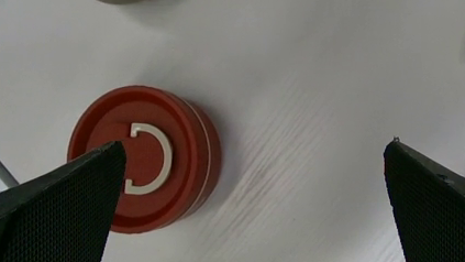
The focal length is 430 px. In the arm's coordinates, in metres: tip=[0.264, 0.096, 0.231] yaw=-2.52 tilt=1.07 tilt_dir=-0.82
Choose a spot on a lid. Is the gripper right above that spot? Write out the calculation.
Lid: at (161, 131)
Going straight down, the gripper lands at: (314, 163)
Offset right in the image ≈ -0.113 m
Offset up in the image ≈ 0.023 m
Image right, in the arm's axes = (cos(yaw), sin(yaw)) = (cos(-2.52), sin(-2.52)) = (-0.813, -0.582)
Image up, in the arm's axes = (-sin(yaw), cos(yaw)) = (0.582, -0.813)
Move = offset right × image right + offset up × image up = -0.113 × (-0.813, -0.582) + 0.023 × (0.582, -0.813) = (0.105, 0.047) m
New position = tip + move = (0.264, 0.096) + (0.105, 0.047) = (0.369, 0.143) m
Distance to move = √(0.105² + 0.047²) = 0.115 m
Lined up (within 0.02 m)? 0.115 ≥ 0.02, so no
